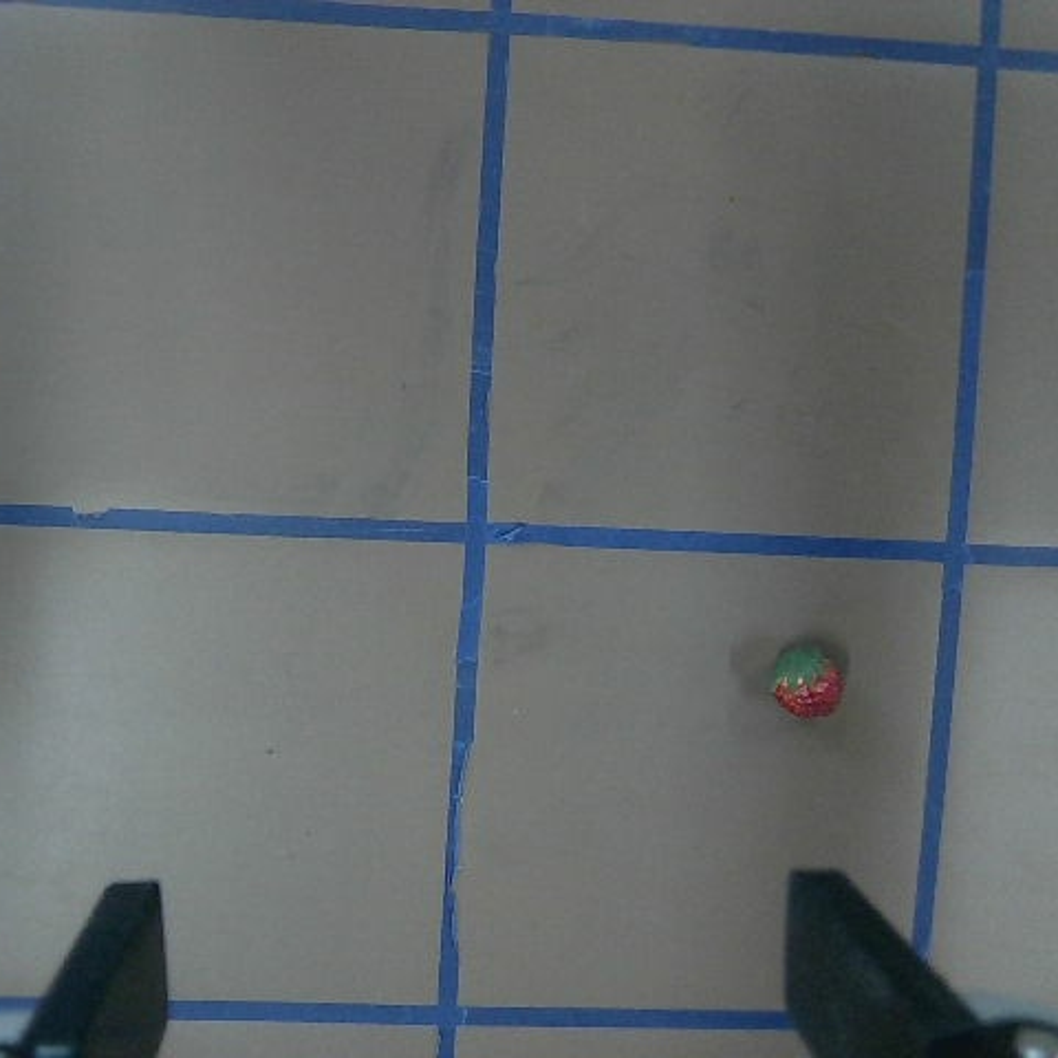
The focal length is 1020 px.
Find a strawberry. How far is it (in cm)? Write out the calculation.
Location: (807, 673)
Edges: (808, 644), (808, 717)
Size in pixels = 717 - 644 = 73 px
Real size ≈ 3.4 cm
Depth = focal length × real size / size in pixels = 1020 × 3.4 / 73 = 47.5 cm
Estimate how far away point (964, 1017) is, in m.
0.111
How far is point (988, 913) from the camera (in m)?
0.510
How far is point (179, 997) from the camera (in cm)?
49.4
